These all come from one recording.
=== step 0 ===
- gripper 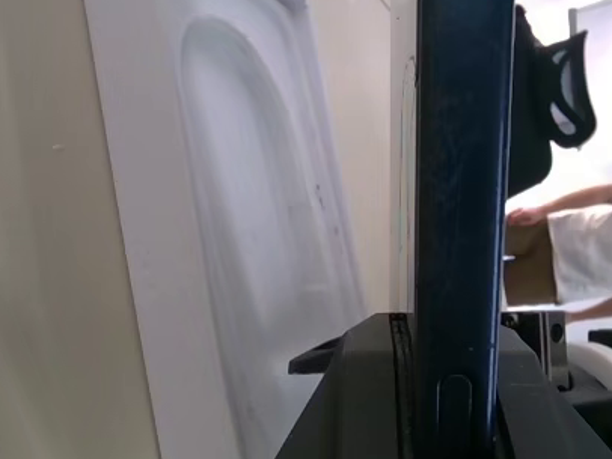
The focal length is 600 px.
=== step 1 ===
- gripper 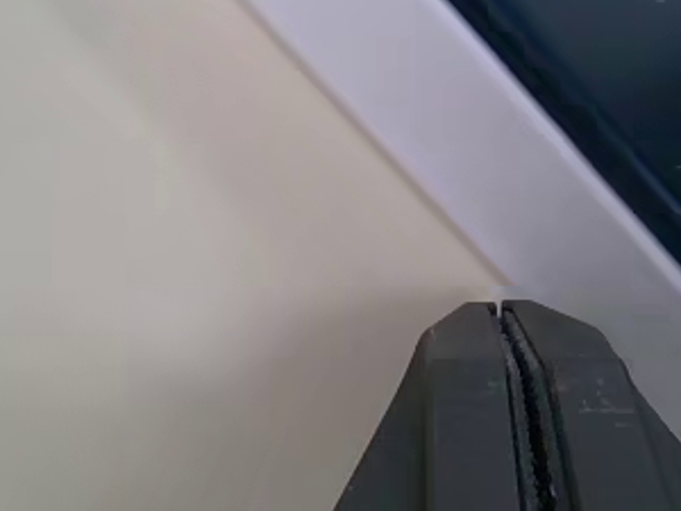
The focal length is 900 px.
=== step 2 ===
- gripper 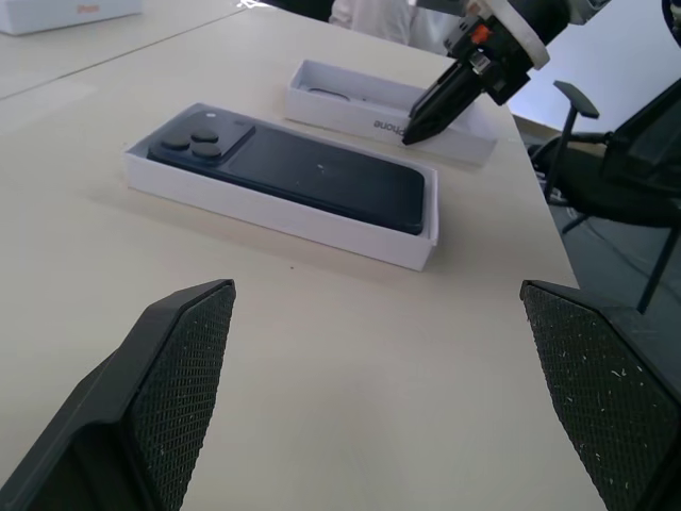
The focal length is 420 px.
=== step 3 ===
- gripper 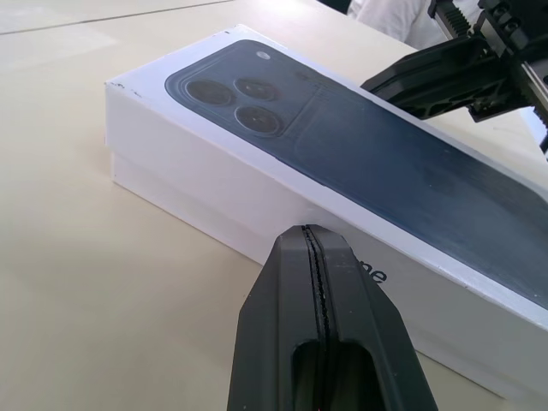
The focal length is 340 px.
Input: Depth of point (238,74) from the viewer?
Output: About 133 millimetres
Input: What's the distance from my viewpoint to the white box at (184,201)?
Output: About 124 millimetres
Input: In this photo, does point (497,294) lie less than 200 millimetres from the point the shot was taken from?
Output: Yes
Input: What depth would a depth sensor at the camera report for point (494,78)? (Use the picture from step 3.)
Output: About 155 millimetres
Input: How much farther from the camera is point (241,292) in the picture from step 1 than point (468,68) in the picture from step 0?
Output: 34 millimetres
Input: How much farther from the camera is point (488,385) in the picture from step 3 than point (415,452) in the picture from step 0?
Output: 59 millimetres
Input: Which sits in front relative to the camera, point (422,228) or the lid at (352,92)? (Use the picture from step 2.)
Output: Point (422,228)
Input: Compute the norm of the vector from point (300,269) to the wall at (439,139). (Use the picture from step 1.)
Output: About 21 millimetres
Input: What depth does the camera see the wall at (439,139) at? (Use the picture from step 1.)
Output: About 100 millimetres
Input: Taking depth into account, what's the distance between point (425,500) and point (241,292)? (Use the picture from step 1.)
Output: About 39 millimetres
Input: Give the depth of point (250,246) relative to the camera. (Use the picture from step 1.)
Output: About 100 millimetres
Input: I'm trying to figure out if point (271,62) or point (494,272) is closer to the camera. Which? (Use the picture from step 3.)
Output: Point (494,272)
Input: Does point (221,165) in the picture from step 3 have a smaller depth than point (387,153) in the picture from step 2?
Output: Yes
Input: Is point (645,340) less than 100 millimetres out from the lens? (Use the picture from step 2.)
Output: Yes
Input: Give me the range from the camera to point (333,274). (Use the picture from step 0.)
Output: About 261 millimetres
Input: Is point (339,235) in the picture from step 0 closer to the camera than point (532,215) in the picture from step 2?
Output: Yes
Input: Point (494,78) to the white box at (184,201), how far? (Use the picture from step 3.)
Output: About 151 millimetres
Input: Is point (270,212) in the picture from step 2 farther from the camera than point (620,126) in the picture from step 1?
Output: Yes
